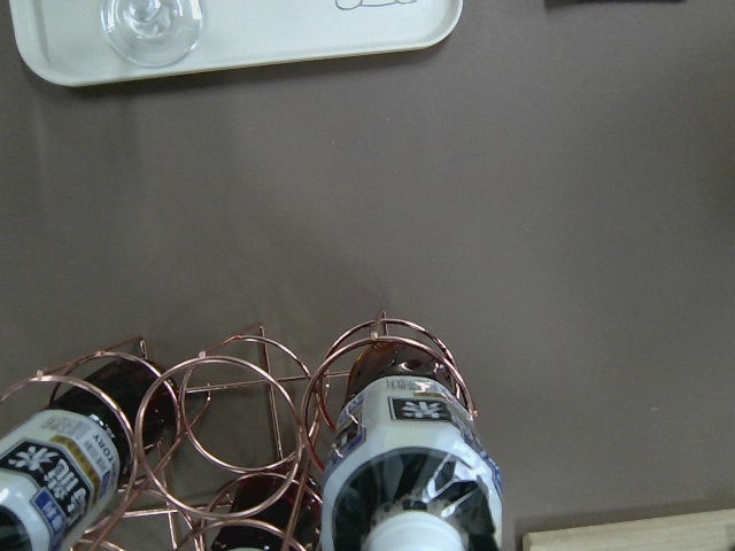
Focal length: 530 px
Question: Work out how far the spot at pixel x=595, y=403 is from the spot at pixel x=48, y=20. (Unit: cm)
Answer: That's roughly 48.4 centimeters.

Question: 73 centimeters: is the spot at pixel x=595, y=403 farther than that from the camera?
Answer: No

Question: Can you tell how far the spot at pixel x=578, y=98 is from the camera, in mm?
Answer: Estimated at 398 millimeters.

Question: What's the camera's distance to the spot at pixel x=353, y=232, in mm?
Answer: 390 millimeters.

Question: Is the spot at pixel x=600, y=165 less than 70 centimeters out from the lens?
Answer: Yes

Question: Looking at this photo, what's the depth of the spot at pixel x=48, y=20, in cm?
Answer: I'd estimate 36.1 centimeters.

